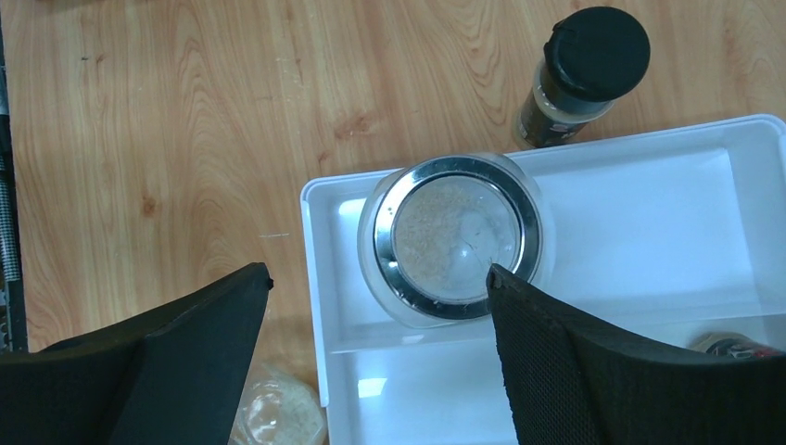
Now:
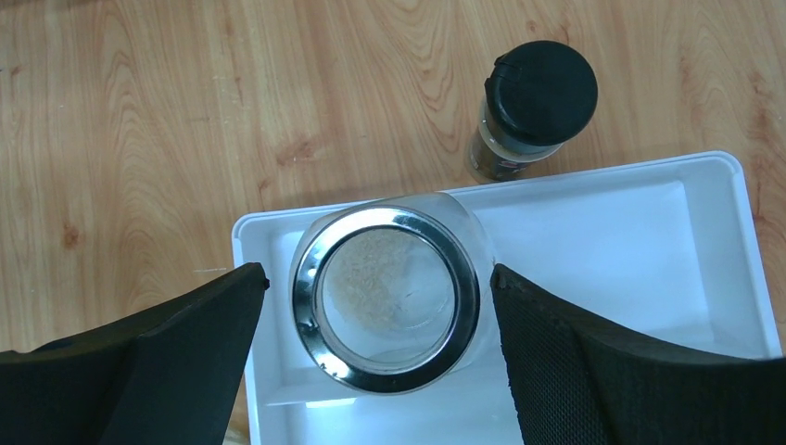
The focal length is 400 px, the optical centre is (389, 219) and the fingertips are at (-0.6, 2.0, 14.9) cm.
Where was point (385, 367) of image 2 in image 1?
[457, 297]
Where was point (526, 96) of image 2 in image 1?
[582, 57]
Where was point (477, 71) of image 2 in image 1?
[523, 47]
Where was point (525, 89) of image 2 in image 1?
[582, 50]
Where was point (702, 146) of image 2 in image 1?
[746, 113]
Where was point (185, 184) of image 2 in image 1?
[251, 157]
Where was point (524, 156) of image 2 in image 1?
[576, 116]
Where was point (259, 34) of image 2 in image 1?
[317, 19]
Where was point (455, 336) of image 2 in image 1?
[519, 269]
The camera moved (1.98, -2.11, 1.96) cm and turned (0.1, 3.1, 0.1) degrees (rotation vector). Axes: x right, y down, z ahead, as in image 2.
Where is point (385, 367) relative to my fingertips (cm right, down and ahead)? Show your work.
Match in image 1: (457, 297)
Lens distortion: small
With the camera's turn undone = (457, 297) rotated by (-0.1, -3.1, -0.1) degrees = (435, 297)
Shift in y = 297 - 367 = -70 px
Pixels from centre = 297 - 219 = 78 px
Depth = (focal length * move down - pixels from centre * move ahead) / shift = (400 * (-2.11) - 78 * 1.96) / (-70) = (-844 - 152.88) / (-70) = -996.88 / (-70) = 14.2 cm
Right of the camera = (x - centre x) * depth / focal length = (385 - 389) * 14.2 / 400 = -0.1 cm
Down from the camera = (y - centre y) * depth / focal length = (367 - 219) * 14.2 / 400 = 5.3 cm
Offset = (right, down, depth) - fingertips = (-0.1, 5.3, 14.2) - (-0.6, 2.0, 14.9) = (0.5, 3.3, -0.7) cm
Between the fingers? maybe
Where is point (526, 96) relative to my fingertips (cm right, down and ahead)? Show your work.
Match in image 1: (582, 57)
Lens distortion: small
With the camera's turn undone = (582, 57) rotated by (-0.1, -3.1, -0.1) degrees = (556, 61)
Shift in y = 61 - 96 = -35 px
Pixels from centre = 61 - 219 = -158 px
Depth = (focal length * move down - pixels from centre * move ahead) / shift = (400 * (-2.11) - (-158) * 1.96) / (-35) = (-844 - (-309.68)) / (-35) = -534.32 / (-35) = 15.3 cm
Right of the camera = (x - centre x) * depth / focal length = (526 - 389) * 15.3 / 400 = 5.2 cm
Down from the camera = (y - centre y) * depth / focal length = (96 - 219) * 15.3 / 400 = -4.7 cm
Offset = (right, down, depth) - fingertips = (5.2, -4.7, 15.3) - (-0.6, 2.0, 14.9) = (5.8, -6.7, 0.4) cm
Between the fingers? no
